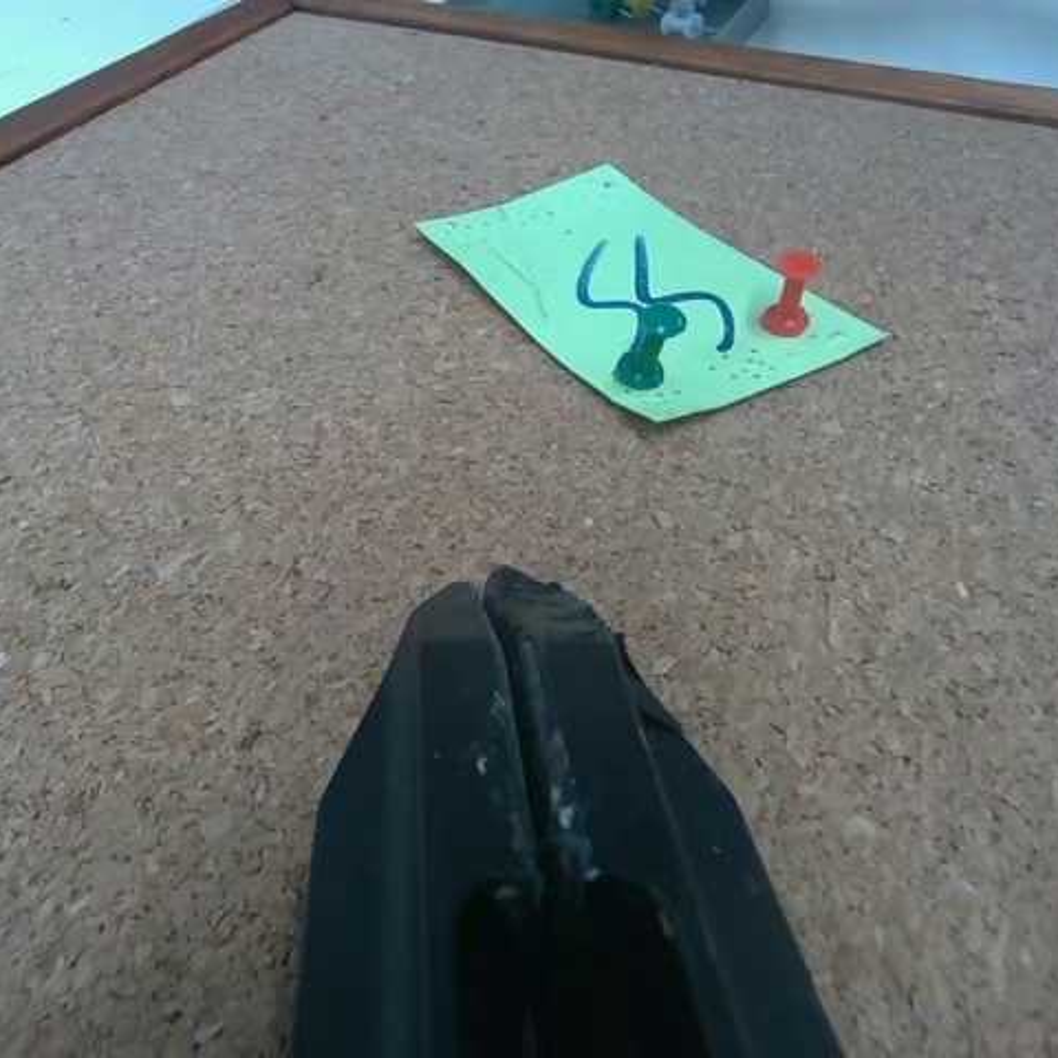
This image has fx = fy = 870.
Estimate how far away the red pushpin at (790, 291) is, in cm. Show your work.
Real size ≈ 1.4 cm
Edges: (781, 337), (799, 253)
Apparent size = √((799 − 781)² + (337 − 253)²) = 86 px
Distance = focal length × real size / apparent size = 870 × 1.4 / 86 = 14.2 cm
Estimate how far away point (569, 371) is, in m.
0.14
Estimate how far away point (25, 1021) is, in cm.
8.0
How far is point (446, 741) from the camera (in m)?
0.07
